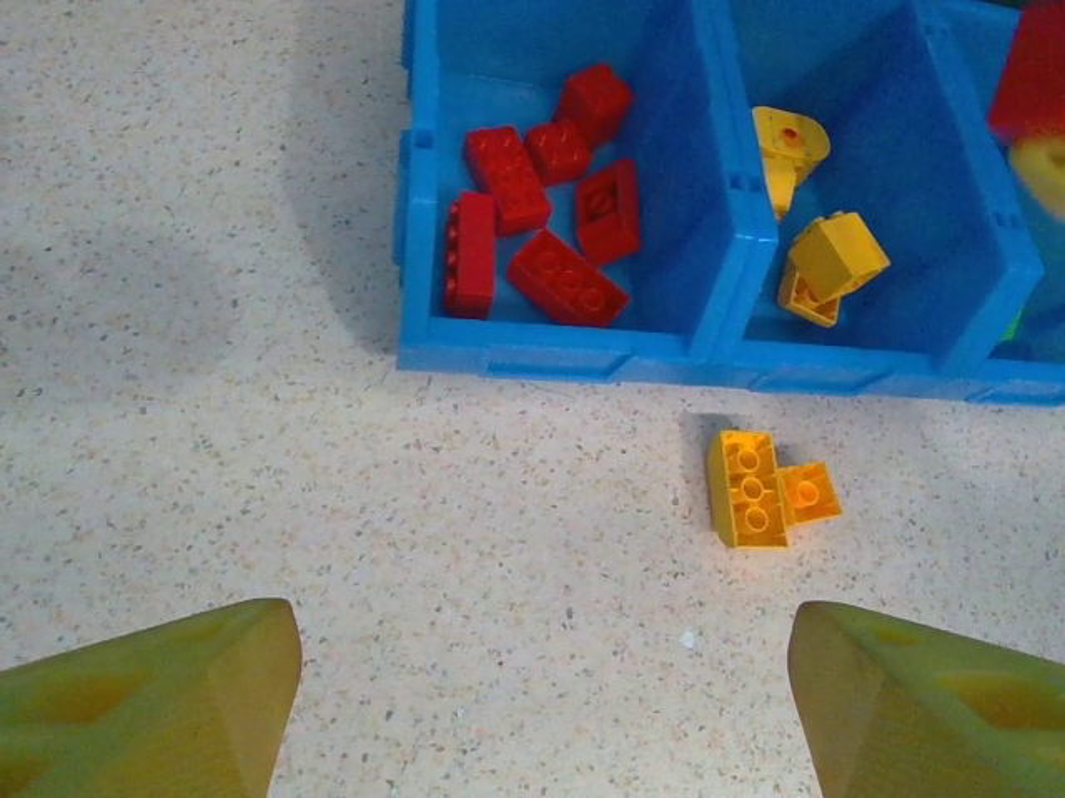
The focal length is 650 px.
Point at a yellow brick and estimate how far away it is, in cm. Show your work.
Pixel: (741, 458)
Edges: (736, 431), (753, 546)
Size in the image = √((753 - 736)² + (546 - 431)²) = 116 px
Physical size ≈ 6.2 cm
Distance from the camera = focal length × physical size / size in the image = 650 × 6.2 / 116 = 34.7 cm
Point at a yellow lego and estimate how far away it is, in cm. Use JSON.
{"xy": [837, 256], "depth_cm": 36.9}
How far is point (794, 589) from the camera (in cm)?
35.3
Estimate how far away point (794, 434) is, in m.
0.389
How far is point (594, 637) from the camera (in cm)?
31.8
